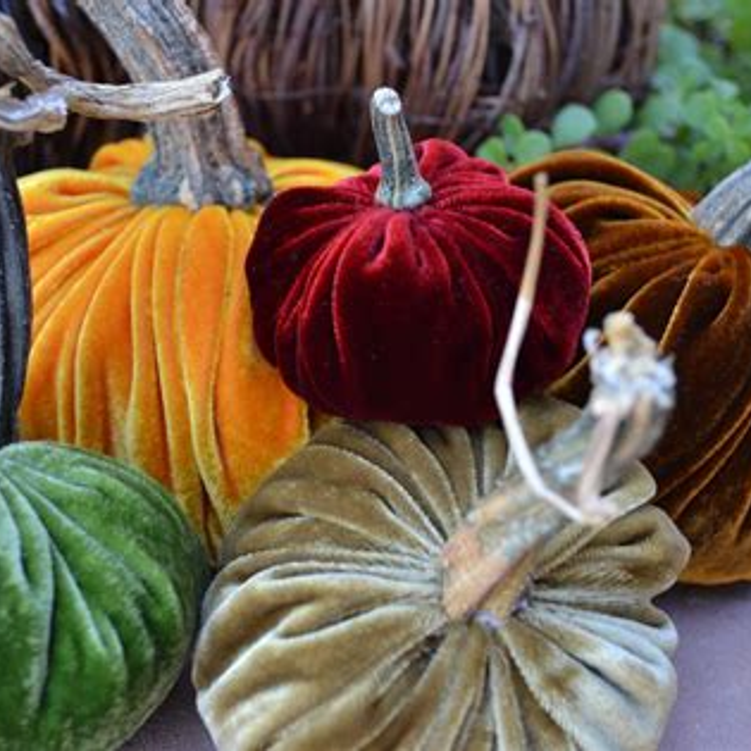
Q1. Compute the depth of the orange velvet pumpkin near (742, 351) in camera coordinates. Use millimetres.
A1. 595

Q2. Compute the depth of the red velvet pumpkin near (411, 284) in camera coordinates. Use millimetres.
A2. 562

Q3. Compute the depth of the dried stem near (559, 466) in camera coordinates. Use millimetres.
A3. 485

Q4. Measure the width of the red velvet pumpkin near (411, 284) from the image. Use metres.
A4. 0.088

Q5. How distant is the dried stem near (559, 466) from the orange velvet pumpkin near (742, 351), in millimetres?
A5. 129

